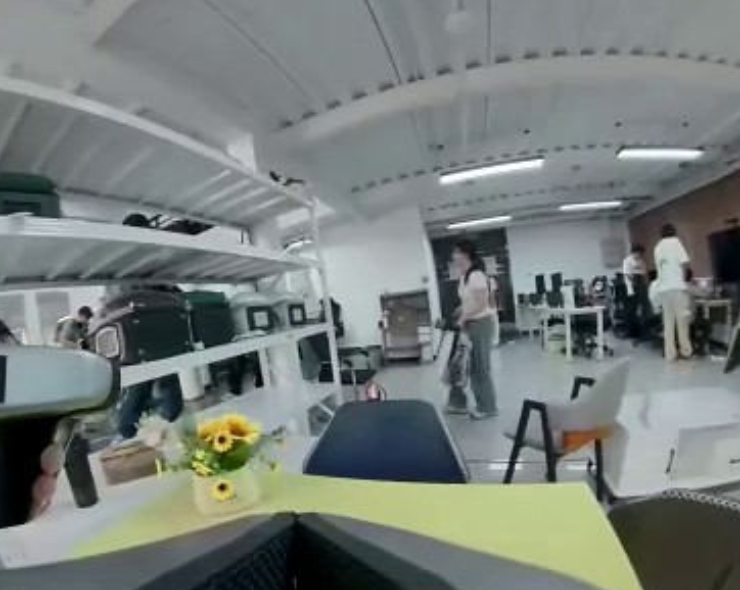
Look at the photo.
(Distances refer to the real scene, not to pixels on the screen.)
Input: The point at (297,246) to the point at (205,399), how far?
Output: approx 10.9 feet
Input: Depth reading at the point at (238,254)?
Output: I'd estimate 4.2 feet.
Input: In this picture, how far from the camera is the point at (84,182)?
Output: Close to 3.3 feet.
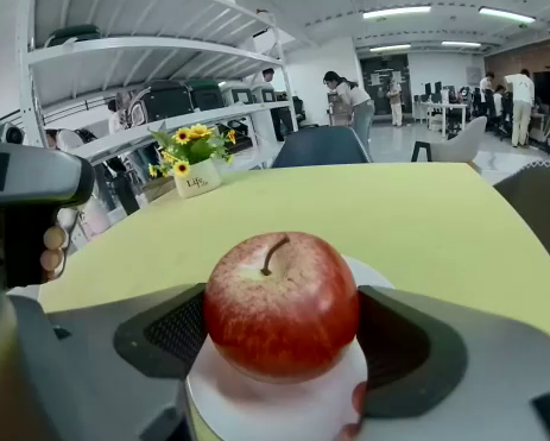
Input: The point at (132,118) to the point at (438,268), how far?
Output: approx 4.1 feet
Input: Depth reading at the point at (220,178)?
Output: I'd estimate 1.5 feet.
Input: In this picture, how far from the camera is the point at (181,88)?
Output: Close to 2.5 feet.
